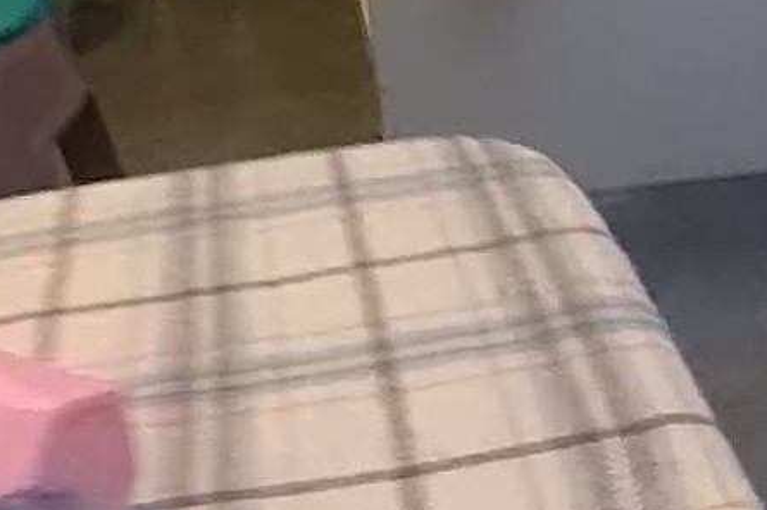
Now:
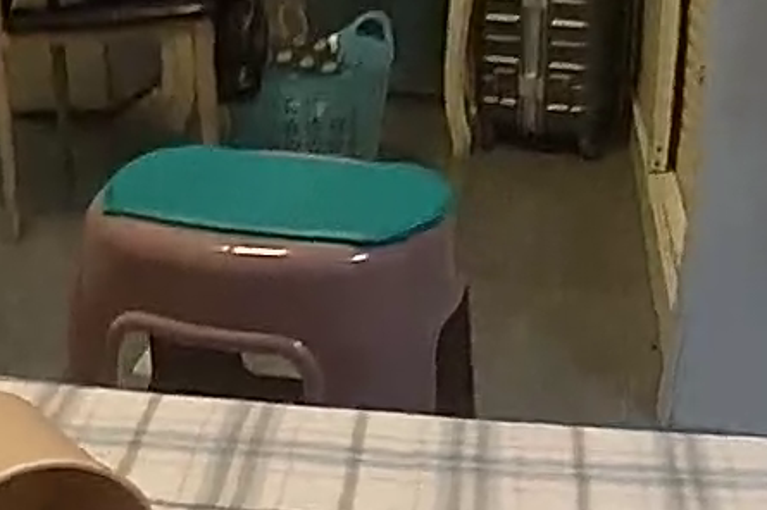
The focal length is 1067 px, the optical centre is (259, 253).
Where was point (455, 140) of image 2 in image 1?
out of view
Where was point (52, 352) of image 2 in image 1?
out of view
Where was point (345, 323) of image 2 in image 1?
out of view
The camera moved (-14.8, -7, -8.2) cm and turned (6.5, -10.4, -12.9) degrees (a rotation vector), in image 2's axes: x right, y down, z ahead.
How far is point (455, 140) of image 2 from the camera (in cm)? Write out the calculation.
Same point in image 1: out of view, so can't triangulate
Estimated depth ≈ 244.4 cm
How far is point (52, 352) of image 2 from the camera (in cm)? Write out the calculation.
Same point in image 1: out of view, so can't triangulate
Estimated depth ≈ 164.9 cm
